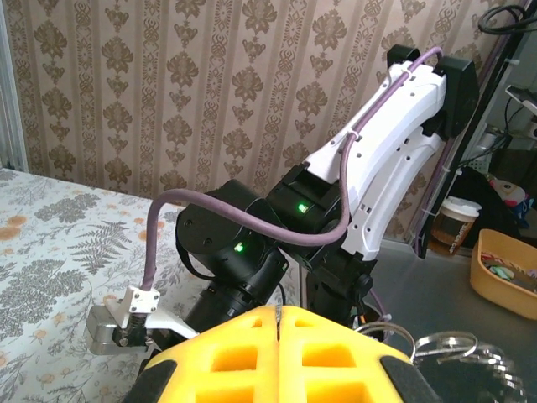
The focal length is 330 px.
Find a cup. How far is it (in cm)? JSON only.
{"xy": [457, 214], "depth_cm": 76.5}
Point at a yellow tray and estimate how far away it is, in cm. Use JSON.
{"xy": [506, 294], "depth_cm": 65.0}
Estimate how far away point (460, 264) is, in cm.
78.9
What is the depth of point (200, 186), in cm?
81.7
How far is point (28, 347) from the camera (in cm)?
40.7
